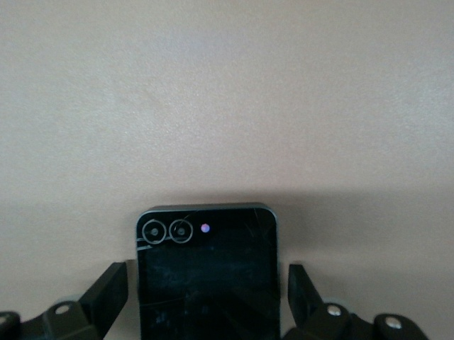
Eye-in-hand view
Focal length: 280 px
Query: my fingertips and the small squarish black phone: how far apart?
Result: 1.3 in.
